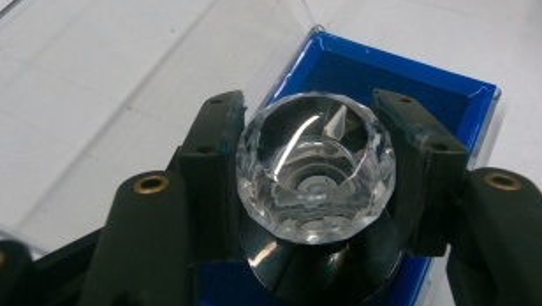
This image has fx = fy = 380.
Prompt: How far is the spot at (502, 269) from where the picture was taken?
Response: ~0.060 metres

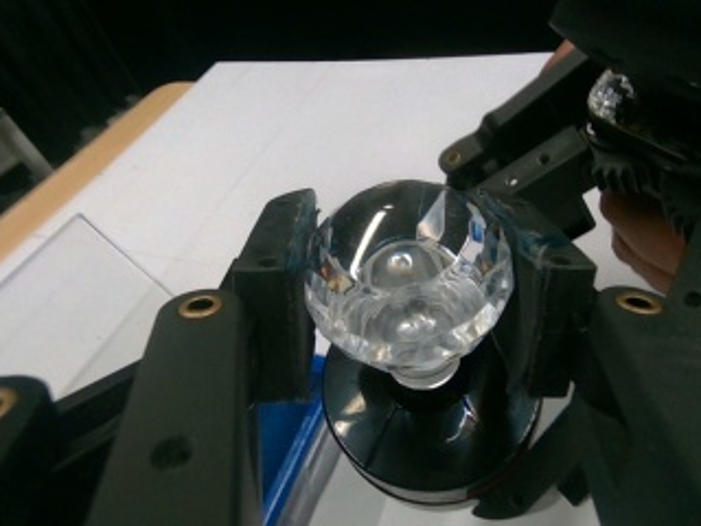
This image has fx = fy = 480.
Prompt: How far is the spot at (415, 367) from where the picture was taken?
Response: ~0.083 metres

